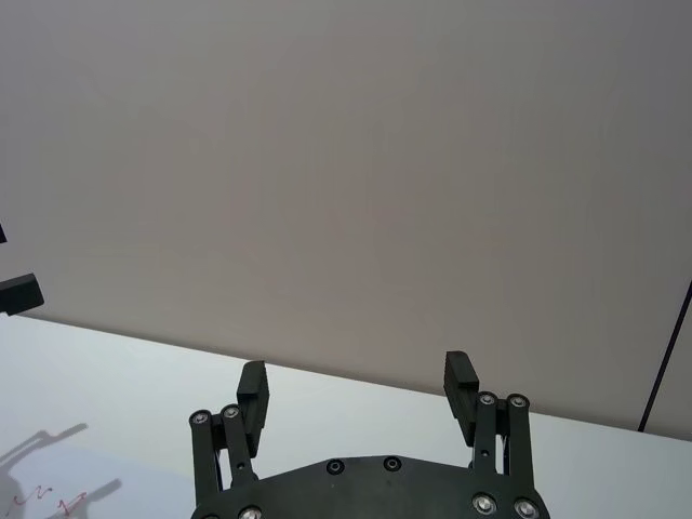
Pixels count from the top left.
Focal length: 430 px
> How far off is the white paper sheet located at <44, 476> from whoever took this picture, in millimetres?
336 mm
